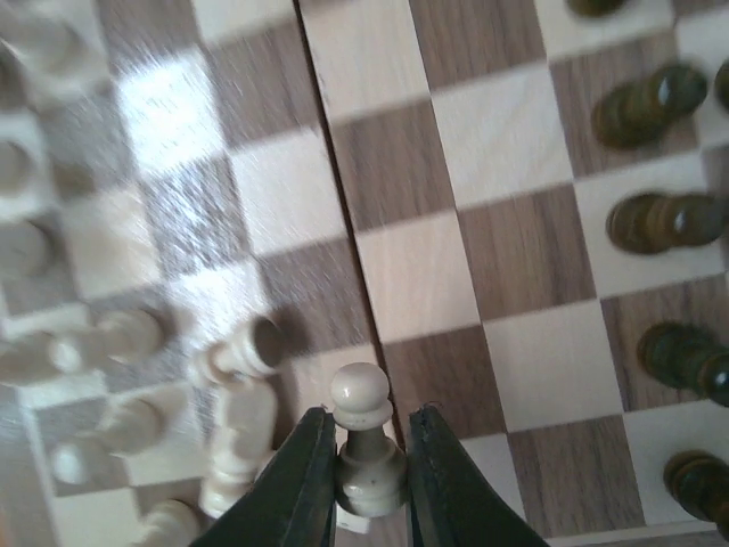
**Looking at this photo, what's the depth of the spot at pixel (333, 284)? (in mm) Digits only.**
124

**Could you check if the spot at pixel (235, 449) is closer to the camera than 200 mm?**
Yes

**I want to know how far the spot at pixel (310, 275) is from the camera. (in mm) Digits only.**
125

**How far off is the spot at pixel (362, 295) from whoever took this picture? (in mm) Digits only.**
123

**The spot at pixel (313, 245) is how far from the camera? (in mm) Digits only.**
124

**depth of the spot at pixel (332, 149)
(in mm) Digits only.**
121

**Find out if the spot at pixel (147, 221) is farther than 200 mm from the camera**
No

